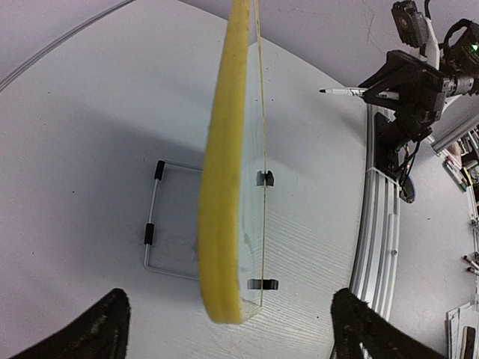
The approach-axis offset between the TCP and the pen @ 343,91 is 21.1 cm.
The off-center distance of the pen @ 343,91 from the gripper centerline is 12.2 cm right.
